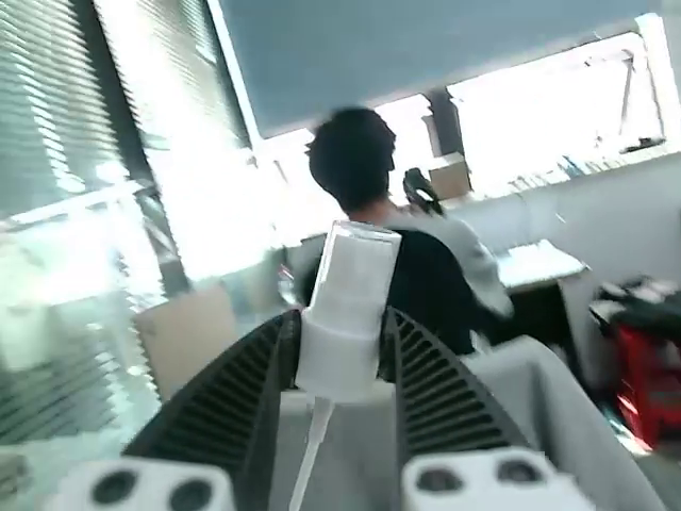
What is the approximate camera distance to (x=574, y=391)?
0.667 meters

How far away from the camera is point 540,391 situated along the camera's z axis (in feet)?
2.155

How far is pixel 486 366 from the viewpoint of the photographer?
0.647m
